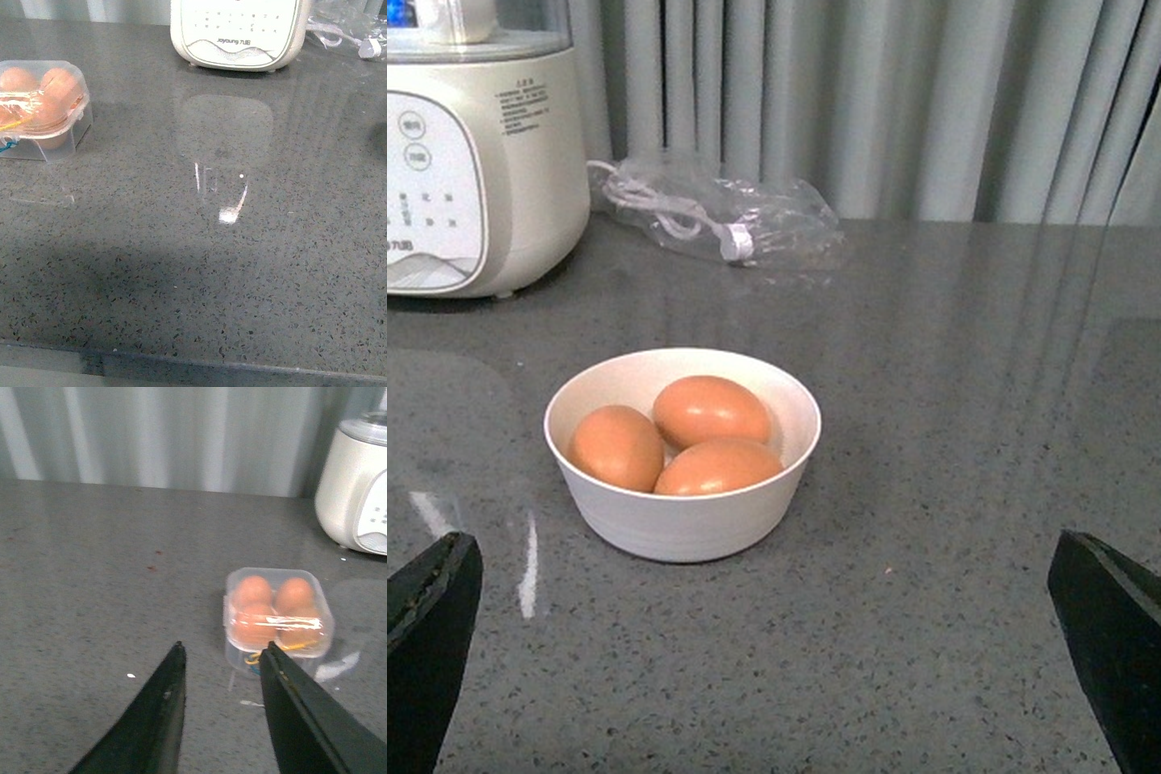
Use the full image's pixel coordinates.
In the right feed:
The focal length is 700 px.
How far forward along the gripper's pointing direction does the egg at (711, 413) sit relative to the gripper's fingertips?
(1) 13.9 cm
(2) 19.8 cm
2
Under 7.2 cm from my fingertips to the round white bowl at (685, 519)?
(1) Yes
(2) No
2
